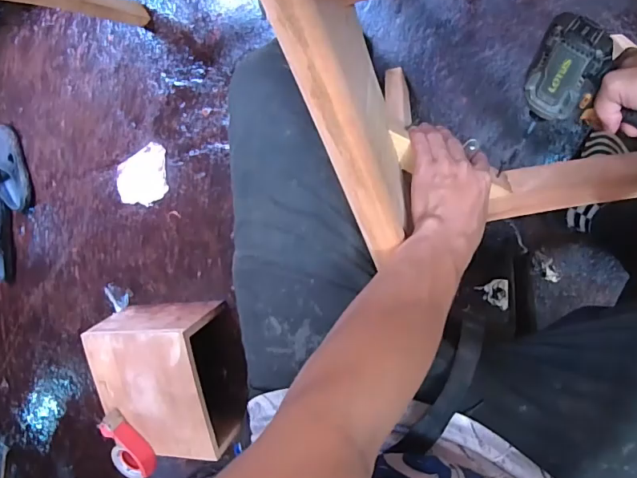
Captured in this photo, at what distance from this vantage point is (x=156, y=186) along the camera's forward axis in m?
1.120

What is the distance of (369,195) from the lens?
1.270ft

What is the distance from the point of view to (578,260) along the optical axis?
0.885m

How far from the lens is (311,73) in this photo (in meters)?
0.323

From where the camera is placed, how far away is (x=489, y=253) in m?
0.913

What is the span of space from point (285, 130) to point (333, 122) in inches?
4.57

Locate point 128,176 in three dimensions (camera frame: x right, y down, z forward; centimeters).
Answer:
(-46.8, -16.7, 114.9)

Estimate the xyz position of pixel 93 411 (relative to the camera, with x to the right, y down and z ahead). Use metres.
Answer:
(-0.736, 0.506, 1.388)

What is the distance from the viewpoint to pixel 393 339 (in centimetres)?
29.7

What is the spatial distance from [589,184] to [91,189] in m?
1.127

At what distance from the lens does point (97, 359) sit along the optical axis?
40.67 inches

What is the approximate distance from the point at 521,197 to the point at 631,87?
0.755ft

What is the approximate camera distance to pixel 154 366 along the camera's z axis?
38.72 inches

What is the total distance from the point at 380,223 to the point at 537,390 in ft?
0.674

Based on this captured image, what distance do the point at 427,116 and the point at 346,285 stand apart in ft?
1.932

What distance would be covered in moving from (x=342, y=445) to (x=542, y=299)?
0.812 m

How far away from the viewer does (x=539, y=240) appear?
0.888 metres

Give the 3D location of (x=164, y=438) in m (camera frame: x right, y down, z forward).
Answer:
(-0.371, 0.442, 1.036)
